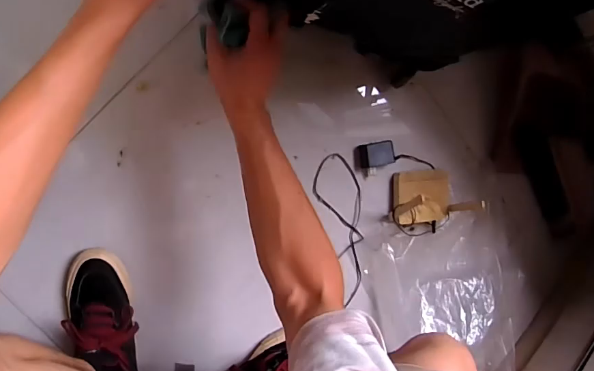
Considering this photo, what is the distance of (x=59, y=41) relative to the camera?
238mm

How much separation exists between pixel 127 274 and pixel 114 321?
0.279 ft

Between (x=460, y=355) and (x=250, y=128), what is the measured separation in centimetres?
33.6

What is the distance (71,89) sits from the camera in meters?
0.242

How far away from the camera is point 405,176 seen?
760 millimetres

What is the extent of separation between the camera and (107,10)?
25.7 centimetres

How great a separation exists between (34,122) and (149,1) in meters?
0.130

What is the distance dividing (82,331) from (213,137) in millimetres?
372

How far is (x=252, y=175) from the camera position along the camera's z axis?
46.8 centimetres

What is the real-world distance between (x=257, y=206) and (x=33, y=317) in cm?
45.8

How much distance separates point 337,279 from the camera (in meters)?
0.447

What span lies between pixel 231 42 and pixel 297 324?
0.307 meters

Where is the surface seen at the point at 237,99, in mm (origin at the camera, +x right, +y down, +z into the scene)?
(-68, -99, 473)

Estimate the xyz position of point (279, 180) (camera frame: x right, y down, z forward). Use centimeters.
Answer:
(-1.9, -0.5, 46.1)

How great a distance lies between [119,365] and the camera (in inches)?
21.36

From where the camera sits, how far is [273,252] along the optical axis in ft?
1.493

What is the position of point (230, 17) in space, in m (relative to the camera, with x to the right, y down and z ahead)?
(-0.065, -0.178, 0.417)

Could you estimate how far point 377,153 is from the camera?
2.364ft
